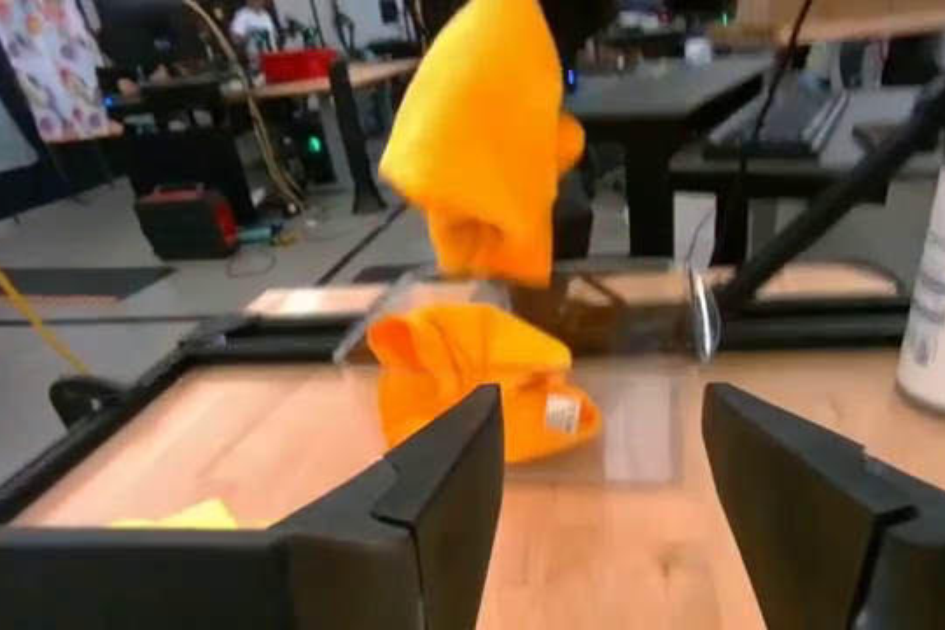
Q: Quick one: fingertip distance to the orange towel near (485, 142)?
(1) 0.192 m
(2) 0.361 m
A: (1)
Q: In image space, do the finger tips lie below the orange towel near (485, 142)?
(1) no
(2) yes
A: (2)
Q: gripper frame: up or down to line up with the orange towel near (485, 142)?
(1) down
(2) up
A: (2)
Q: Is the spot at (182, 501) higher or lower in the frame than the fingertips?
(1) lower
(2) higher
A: (1)
